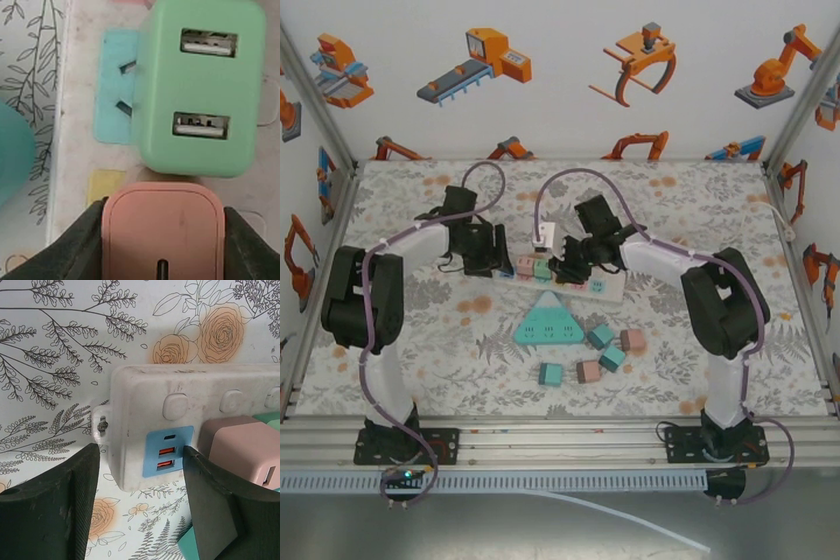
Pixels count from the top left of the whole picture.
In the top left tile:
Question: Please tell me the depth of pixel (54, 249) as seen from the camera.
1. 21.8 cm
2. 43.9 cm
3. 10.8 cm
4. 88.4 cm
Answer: 3. 10.8 cm

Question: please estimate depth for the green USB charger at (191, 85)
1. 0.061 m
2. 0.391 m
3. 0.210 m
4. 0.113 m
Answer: 4. 0.113 m

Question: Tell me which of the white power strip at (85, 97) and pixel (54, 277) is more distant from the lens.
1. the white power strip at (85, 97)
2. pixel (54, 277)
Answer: 1. the white power strip at (85, 97)

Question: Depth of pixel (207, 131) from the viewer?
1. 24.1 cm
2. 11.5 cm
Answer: 2. 11.5 cm

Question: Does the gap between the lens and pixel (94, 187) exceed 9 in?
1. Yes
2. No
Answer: 2. No

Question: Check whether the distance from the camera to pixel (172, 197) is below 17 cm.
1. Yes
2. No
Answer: 1. Yes

